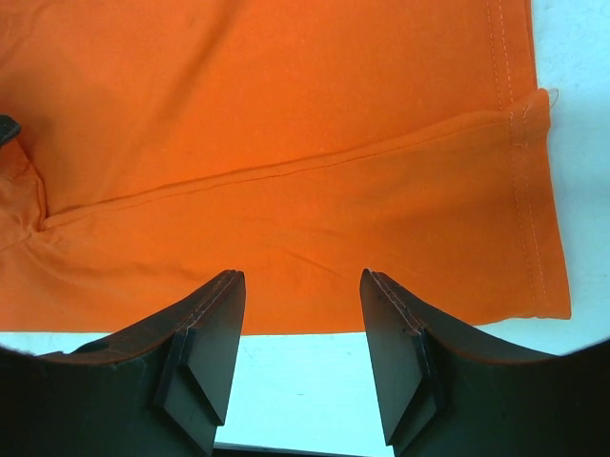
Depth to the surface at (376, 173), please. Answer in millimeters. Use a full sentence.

The surface at (376, 173) sits 232 millimeters from the camera.

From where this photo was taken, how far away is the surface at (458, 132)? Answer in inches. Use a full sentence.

The camera is separated from the surface at (458, 132) by 8.3 inches.

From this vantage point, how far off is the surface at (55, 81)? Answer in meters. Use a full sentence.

From where the picture was taken, the surface at (55, 81) is about 0.285 meters away.

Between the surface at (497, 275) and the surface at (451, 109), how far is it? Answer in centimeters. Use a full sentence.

The estimated distance from the surface at (497, 275) to the surface at (451, 109) is 10.3 centimeters.

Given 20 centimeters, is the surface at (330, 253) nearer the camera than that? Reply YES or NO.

NO

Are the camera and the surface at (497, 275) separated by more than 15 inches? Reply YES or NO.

NO

